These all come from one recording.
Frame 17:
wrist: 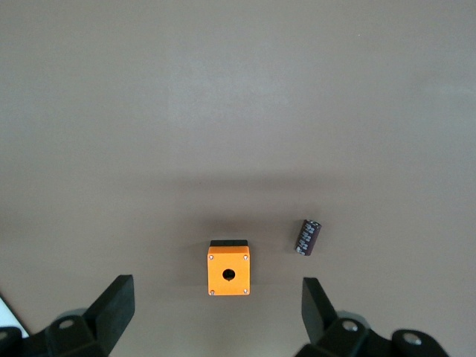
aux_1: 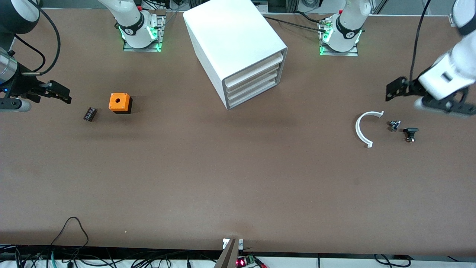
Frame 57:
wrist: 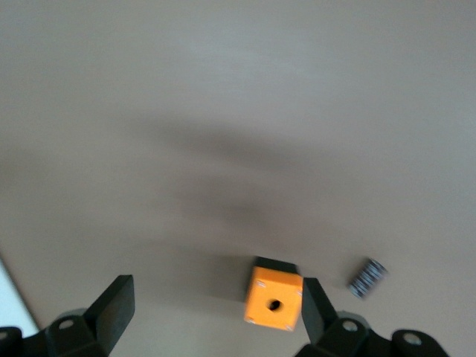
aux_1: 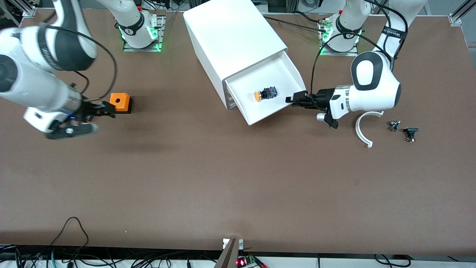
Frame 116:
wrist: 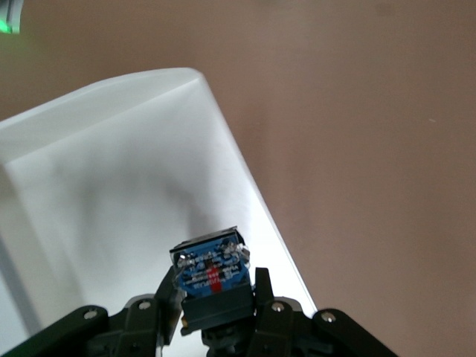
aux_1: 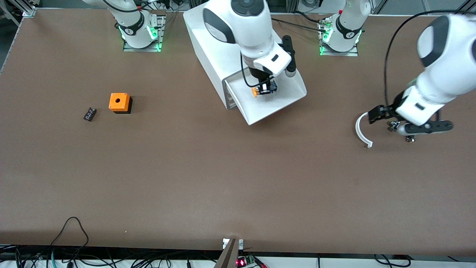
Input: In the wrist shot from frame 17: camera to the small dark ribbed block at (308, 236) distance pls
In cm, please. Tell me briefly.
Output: The camera is 51.9 cm from the small dark ribbed block at (308, 236).
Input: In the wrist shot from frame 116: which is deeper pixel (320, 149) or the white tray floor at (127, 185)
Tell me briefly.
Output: That's pixel (320, 149).
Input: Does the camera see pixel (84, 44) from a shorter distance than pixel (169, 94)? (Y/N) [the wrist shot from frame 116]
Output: N
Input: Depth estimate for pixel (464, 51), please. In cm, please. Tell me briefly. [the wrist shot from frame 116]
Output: About 50.9 cm from the camera.
